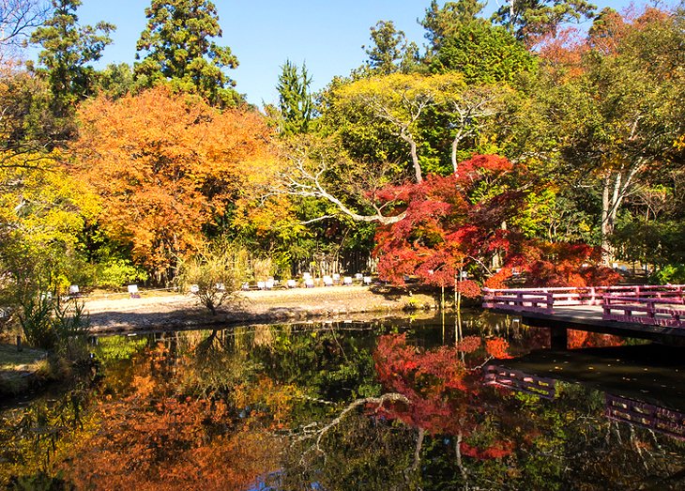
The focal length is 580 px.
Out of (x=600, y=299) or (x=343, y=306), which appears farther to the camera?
(x=343, y=306)

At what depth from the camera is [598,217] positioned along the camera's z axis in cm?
3116

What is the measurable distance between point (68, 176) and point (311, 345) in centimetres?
1532

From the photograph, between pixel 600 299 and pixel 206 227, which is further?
pixel 206 227

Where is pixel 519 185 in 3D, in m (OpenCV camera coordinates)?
(6.98, -2.37, 22.86)

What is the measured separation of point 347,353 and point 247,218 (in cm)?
1453

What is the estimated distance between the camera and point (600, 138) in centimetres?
1864

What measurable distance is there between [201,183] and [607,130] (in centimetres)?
1688

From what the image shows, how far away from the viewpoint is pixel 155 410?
9.25m

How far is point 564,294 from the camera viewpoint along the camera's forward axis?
613 inches

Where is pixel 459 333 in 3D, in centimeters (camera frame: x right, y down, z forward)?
(335, 253, 1661)

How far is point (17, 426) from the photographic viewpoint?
862cm

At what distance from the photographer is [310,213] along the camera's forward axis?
1115 inches

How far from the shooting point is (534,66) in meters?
31.9

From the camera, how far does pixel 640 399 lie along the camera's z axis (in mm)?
9133

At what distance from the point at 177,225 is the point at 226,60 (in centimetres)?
1971

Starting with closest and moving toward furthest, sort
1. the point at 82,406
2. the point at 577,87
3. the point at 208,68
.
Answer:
the point at 82,406 < the point at 577,87 < the point at 208,68

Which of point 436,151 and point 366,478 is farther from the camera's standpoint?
point 436,151

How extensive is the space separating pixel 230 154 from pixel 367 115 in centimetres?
662

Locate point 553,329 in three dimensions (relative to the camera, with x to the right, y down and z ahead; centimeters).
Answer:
(533, 211, 1466)

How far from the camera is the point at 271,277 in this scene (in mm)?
25922

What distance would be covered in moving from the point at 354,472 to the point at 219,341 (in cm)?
1019

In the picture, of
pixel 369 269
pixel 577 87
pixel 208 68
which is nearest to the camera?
pixel 577 87
